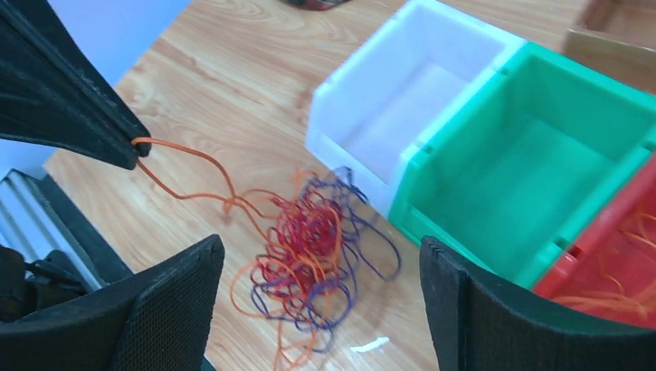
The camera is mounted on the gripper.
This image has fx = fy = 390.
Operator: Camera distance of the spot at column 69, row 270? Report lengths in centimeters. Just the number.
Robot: 47.9
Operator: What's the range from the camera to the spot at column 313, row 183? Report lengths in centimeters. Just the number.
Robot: 41.1
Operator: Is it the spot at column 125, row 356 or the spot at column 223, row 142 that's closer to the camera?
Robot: spot at column 125, row 356
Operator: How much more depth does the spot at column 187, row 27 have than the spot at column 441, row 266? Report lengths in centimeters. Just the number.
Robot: 50.2
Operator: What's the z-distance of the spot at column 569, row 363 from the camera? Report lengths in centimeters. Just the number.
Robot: 5.2
